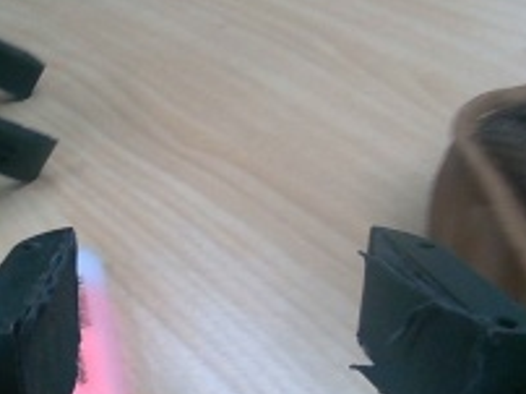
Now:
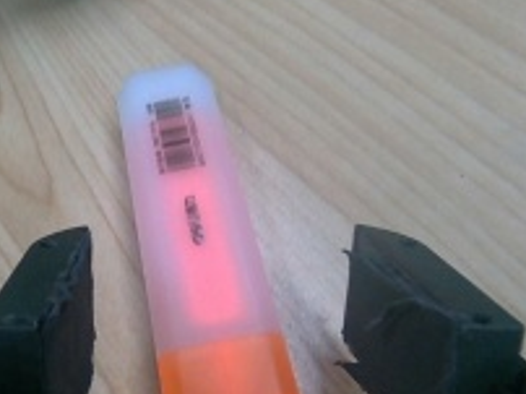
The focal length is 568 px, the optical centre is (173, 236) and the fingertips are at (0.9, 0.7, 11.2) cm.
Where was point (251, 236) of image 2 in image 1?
[123, 379]
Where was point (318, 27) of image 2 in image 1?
[185, 207]
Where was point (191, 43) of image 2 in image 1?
[93, 225]
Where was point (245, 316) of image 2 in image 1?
out of view
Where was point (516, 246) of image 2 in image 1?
[309, 364]
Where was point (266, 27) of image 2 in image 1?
[148, 209]
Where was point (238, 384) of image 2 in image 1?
out of view
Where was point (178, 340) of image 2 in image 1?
out of view
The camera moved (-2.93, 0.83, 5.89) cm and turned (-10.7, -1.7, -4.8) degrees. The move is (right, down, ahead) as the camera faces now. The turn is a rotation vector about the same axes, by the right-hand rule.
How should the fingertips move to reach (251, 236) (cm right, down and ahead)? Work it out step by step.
Match in image 1: (123, 379)
Lens distortion: small
With the camera's turn undone = (123, 379) rotated by (10.7, 1.7, 4.8) degrees = (134, 266)
Parallax in x = 134 - 251 = -117 px
Pixels from centre = 134 - 173 = -39 px
Depth = (focal length * move right - pixels from centre * move ahead) / parallax = (568 * (-2.93) - (-39) * 5.89) / (-117) = (-1664.24 - (-229.71)) / (-117) = -1434.53 / (-117) = 12.3 cm
Right of the camera = (x - centre x) * depth / focal length = (251 - 173) * 12.3 / 568 = 1.7 cm
Down from the camera = (y - centre y) * depth / focal length = (236 - 236) * 12.3 / 568 = 0.0 cm
From the fingertips = (right, down, depth) - fingertips = (1.7, 0.0, 12.3) - (0.9, 0.7, 11.2) = (0.8, -0.7, 1.1) cm
Between the fingers? maybe
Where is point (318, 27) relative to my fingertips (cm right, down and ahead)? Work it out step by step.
Match in image 1: (185, 207)
Lens distortion: small
With the camera's turn undone = (185, 207) rotated by (10.7, 1.7, 4.8) degrees = (209, 100)
Parallax in x = 209 - 318 = -109 px
Pixels from centre = 209 - 173 = 36 px
Depth = (focal length * move right - pixels from centre * move ahead) / parallax = (568 * (-2.93) - 36 * 5.89) / (-109) = (-1664.24 - 212.04) / (-109) = -1876.28 / (-109) = 17.2 cm
Right of the camera = (x - centre x) * depth / focal length = (318 - 173) * 17.2 / 568 = 4.4 cm
Down from the camera = (y - centre y) * depth / focal length = (27 - 236) * 17.2 / 568 = -6.3 cm
From the fingertips = (right, down, depth) - fingertips = (4.4, -6.3, 17.2) - (0.9, 0.7, 11.2) = (3.5, -7.0, 6.0) cm
Between the fingers? no
